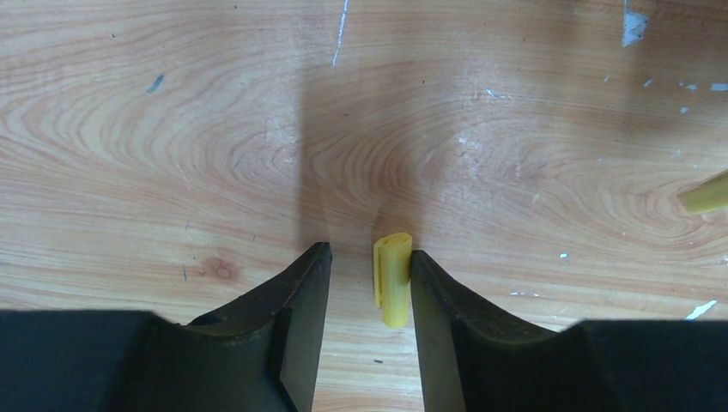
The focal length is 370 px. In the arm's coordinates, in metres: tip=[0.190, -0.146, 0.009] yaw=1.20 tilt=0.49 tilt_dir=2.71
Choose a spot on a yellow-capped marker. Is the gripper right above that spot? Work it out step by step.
Yellow-capped marker: pixel (392, 246)
Going straight down, the gripper lands at: (368, 254)
Offset right in the image ~ 0.008 m
Offset up in the image ~ 0.006 m
Image right, in the arm's axes = (cos(yaw), sin(yaw)) = (cos(1.20), sin(1.20)) = (0.362, 0.932)
Image up, in the arm's axes = (-sin(yaw), cos(yaw)) = (-0.932, 0.362)
Move = offset right * image right + offset up * image up = 0.008 * (0.362, 0.932) + 0.006 * (-0.932, 0.362) = (-0.003, 0.010) m
Target = tip + move = (0.190, -0.146) + (-0.003, 0.010) = (0.187, -0.136) m
Length of the move = sqrt((-0.003)**2 + 0.010**2) = 0.010 m
Lined up (within 0.02 m)? 0.010 < 0.02, so yes
